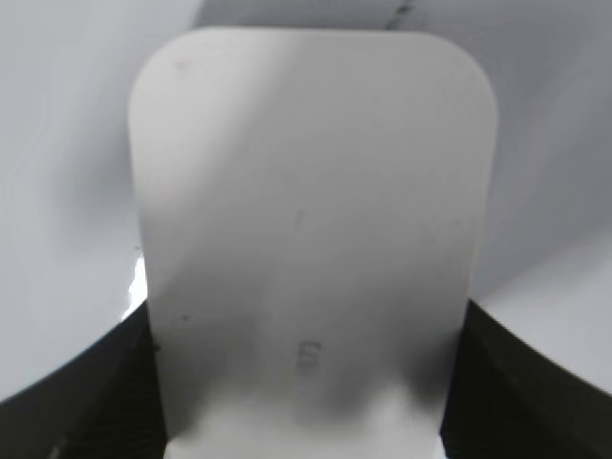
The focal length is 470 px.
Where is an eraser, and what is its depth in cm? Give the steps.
Position in the image: (306, 240)
Edges: (142, 242), (474, 242)
Apparent size = 474 − 142 = 332 px
Actual size ≈ 5.9 cm
Distance from the camera = focal length × actual size / apparent size = 470 × 5.9 / 332 = 8.4 cm
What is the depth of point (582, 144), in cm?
11.2
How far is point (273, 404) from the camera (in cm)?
9.4
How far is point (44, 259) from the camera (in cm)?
12.9
